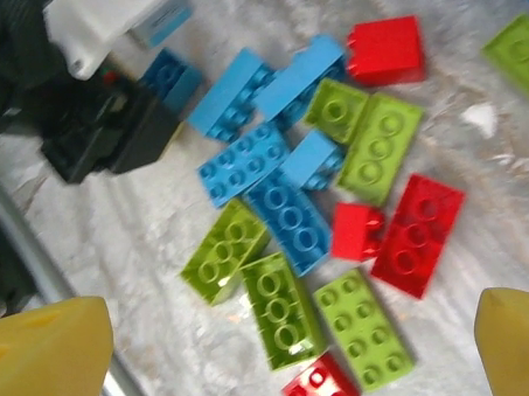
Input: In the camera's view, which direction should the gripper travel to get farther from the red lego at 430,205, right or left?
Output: Left
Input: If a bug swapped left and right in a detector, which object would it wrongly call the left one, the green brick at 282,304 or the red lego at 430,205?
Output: The red lego
